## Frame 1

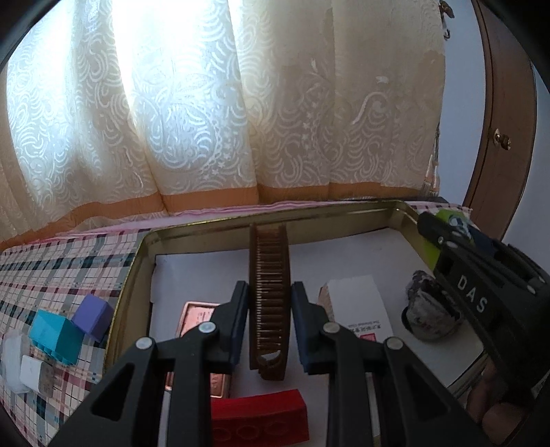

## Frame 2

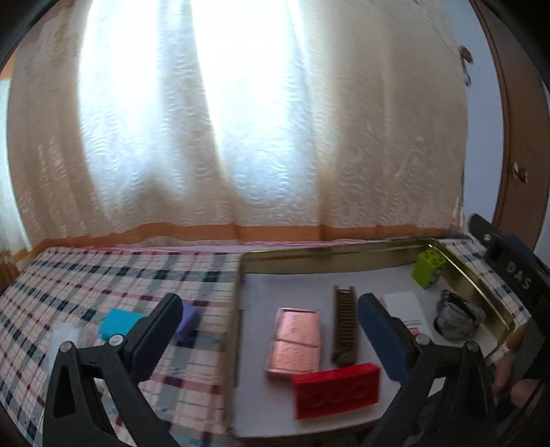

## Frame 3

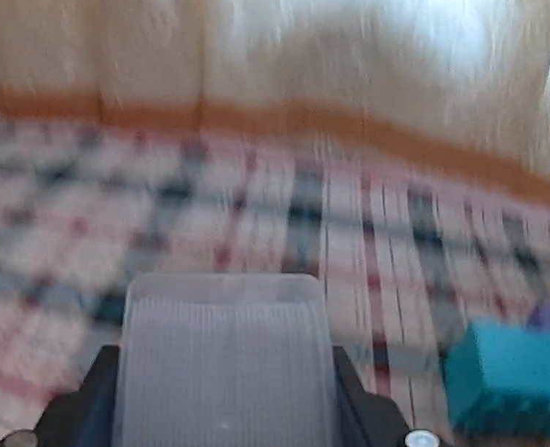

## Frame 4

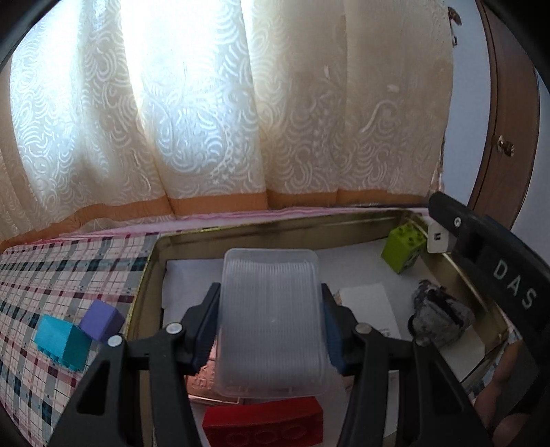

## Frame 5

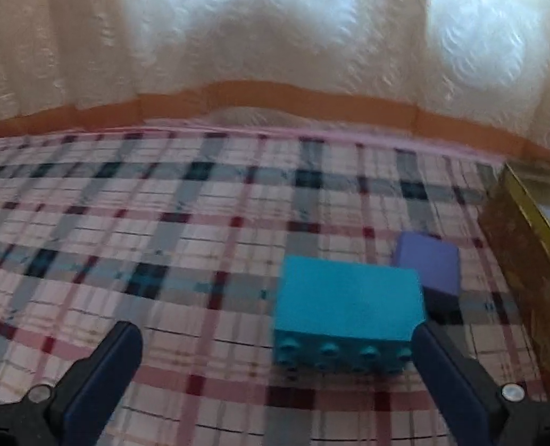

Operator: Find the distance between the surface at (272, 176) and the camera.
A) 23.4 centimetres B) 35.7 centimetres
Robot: A
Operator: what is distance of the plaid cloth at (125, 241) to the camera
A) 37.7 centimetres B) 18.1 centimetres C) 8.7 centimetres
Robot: B
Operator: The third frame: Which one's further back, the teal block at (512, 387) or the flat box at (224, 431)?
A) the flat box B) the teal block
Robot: B
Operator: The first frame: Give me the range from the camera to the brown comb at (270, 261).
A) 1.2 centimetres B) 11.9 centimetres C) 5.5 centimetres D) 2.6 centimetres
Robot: B
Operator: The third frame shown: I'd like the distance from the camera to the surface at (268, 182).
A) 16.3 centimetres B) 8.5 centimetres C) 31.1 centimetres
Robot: C
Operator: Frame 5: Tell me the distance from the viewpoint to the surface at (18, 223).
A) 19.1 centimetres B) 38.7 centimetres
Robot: A
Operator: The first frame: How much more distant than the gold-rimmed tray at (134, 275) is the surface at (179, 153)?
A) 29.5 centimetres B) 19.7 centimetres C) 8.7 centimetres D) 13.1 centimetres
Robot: C
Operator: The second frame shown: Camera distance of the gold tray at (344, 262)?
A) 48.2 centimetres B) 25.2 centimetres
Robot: B
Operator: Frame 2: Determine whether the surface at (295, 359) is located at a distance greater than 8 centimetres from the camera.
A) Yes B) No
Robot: A
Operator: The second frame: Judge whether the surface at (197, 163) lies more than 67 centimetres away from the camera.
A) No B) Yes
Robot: A
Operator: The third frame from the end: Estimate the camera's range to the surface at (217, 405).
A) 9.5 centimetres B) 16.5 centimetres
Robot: A
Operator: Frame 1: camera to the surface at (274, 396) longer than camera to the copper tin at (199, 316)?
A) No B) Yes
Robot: A
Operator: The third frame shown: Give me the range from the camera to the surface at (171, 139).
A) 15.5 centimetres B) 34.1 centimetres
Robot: B
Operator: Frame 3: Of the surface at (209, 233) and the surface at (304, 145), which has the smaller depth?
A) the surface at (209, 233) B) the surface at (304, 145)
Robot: A
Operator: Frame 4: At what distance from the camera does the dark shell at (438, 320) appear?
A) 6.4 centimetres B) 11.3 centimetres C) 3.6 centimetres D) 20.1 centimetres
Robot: B
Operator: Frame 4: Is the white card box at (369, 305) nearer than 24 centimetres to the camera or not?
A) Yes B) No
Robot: A
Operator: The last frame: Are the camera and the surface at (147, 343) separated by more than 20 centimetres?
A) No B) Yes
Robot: A
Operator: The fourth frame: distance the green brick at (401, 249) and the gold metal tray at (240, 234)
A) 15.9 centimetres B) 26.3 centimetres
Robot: A
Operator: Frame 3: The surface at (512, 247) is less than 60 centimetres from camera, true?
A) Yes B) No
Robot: A
